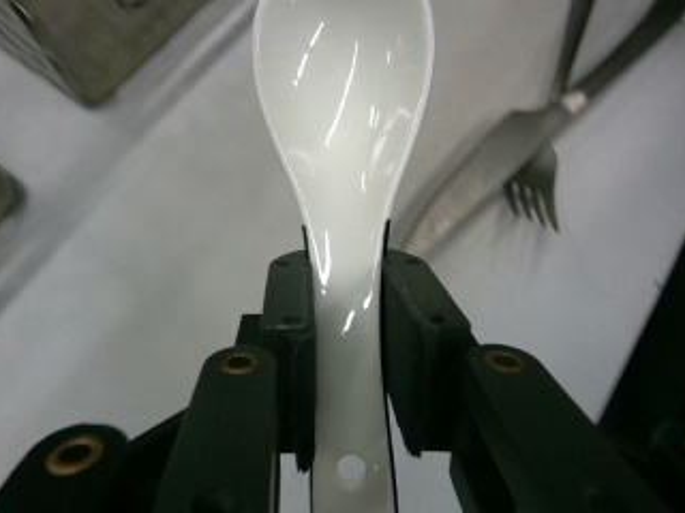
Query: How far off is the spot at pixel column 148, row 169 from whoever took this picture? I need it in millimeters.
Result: 197
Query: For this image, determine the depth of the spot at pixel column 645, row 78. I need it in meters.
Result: 0.240
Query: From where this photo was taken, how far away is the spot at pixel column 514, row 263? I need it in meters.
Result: 0.201
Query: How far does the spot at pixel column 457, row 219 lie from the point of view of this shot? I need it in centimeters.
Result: 20.2
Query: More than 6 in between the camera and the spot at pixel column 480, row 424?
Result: no
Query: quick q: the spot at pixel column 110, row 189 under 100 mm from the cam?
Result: no
